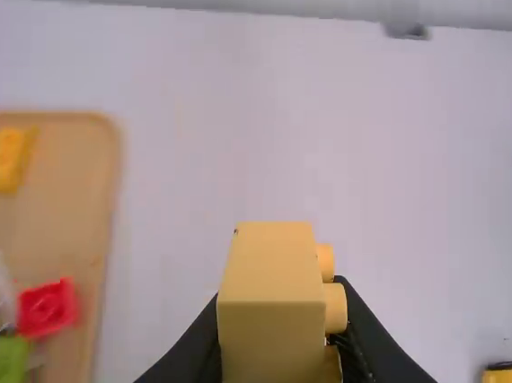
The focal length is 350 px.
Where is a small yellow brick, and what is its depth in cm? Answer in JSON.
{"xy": [9, 144], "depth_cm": 29.0}
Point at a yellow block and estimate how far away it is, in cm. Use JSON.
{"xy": [270, 310], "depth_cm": 6.1}
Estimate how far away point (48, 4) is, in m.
0.401
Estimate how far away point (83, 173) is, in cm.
30.5
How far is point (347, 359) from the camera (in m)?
0.068
